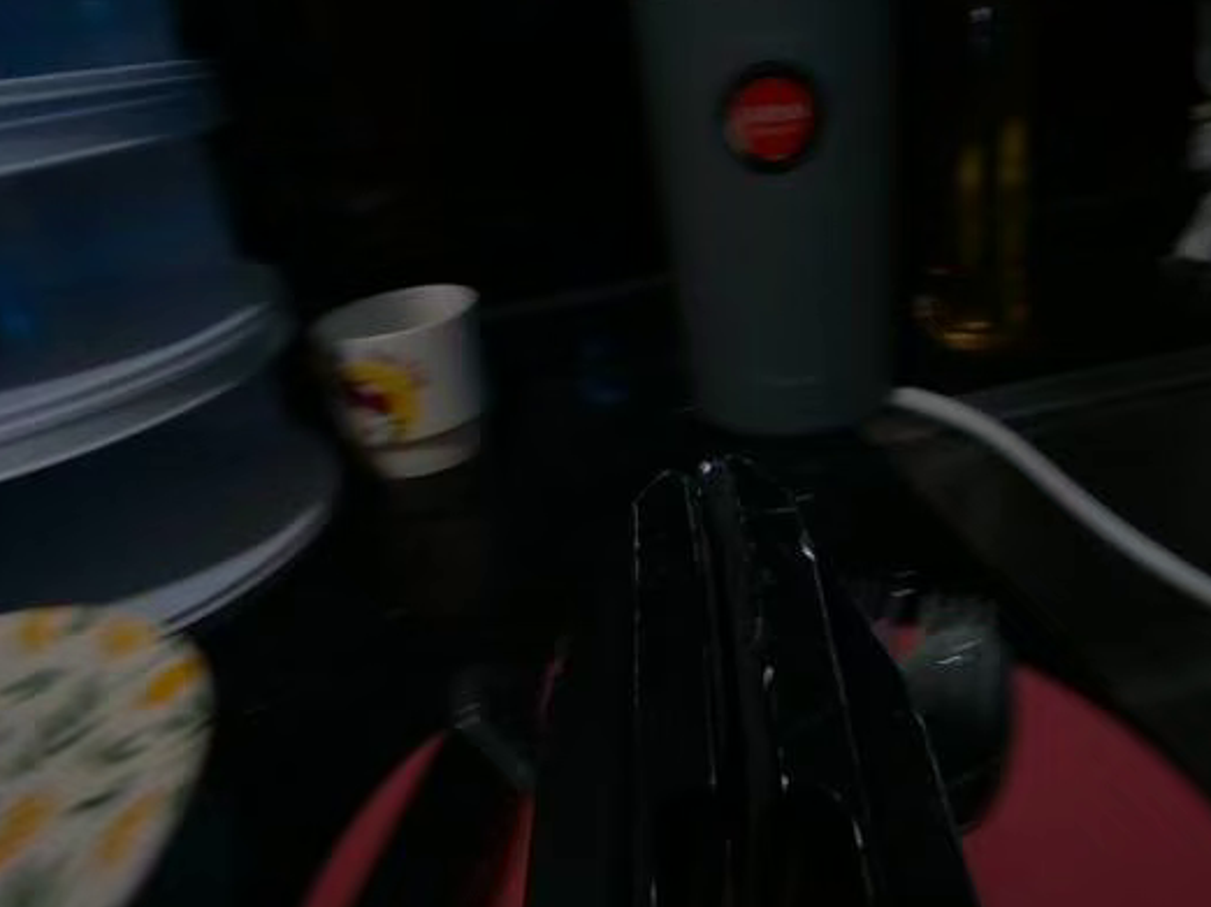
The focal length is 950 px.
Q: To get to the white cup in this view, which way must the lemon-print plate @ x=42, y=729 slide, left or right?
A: right
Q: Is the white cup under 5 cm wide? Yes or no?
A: No
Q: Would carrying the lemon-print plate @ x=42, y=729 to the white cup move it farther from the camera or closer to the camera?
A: farther
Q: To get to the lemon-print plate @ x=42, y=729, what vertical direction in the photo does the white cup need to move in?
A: down
